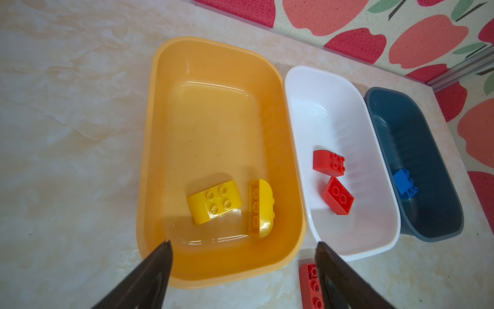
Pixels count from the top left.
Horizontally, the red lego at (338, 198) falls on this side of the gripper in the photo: right
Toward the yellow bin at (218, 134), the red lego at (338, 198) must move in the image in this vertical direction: up.
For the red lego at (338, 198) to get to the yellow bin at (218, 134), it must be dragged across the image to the left.
